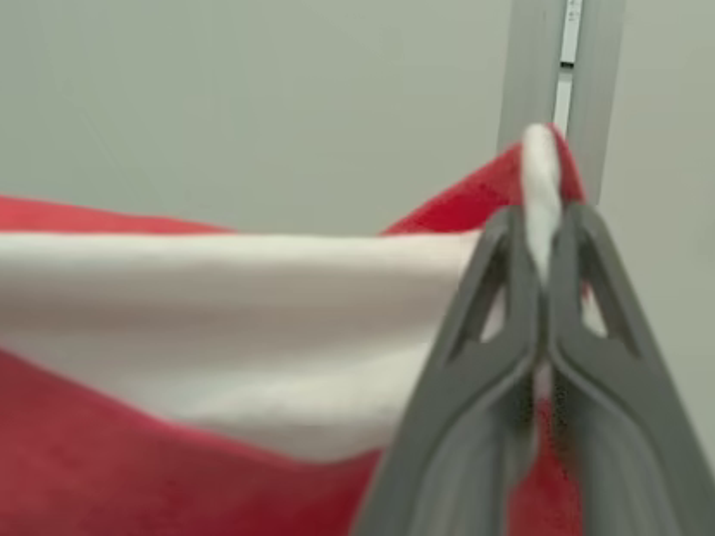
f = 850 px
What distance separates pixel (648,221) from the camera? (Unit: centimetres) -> approximately 44.7 centimetres
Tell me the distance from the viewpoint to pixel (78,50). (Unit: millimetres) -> approximately 592 millimetres
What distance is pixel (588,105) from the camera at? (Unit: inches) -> approximately 17.6 inches
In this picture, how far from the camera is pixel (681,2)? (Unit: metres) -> approximately 0.412 metres
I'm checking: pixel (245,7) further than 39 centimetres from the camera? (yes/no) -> yes
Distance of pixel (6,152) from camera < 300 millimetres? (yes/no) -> no
